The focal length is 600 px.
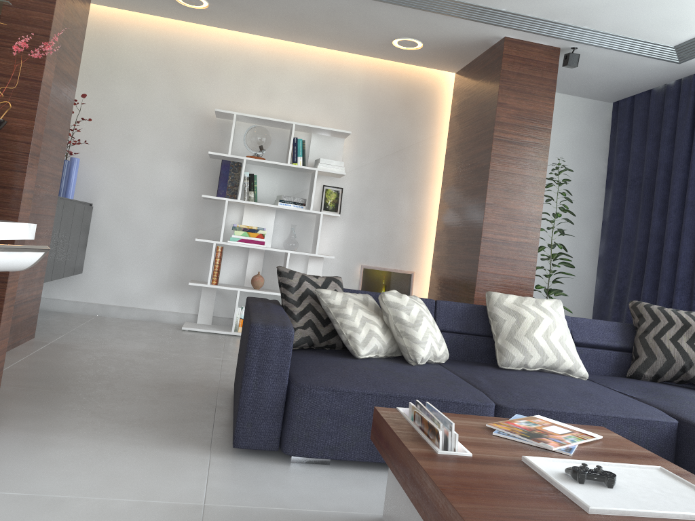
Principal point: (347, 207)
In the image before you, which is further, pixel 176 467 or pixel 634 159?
pixel 634 159

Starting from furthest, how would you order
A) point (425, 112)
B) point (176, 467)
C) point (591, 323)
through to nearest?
point (425, 112) > point (591, 323) > point (176, 467)

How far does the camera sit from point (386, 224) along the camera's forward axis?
17.9ft

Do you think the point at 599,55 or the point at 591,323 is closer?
the point at 591,323

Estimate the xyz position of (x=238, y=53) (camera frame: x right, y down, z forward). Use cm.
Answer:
(-96, -136, 528)

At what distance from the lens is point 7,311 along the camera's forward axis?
2181mm

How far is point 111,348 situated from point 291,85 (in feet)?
8.89

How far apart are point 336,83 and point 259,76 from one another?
2.26 feet

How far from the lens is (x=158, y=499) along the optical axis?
5.92ft

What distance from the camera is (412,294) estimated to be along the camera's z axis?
5469mm

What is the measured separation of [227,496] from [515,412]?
1.16 meters

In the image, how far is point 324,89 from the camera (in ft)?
17.7

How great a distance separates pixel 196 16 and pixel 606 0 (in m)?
3.12

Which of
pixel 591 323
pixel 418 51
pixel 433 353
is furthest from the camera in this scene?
pixel 418 51

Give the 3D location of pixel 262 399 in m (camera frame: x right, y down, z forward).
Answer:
(-0.32, 0.72, 2.24)

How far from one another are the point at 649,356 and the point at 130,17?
466cm

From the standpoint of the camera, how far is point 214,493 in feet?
6.23

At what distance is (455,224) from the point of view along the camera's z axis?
16.2 ft

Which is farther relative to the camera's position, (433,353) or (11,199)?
(433,353)

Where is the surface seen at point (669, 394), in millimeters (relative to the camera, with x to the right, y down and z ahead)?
(1557, 907, 2898)

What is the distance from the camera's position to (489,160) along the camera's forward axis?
4.43 m

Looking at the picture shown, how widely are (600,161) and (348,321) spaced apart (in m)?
3.90

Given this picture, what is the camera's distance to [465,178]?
488 cm
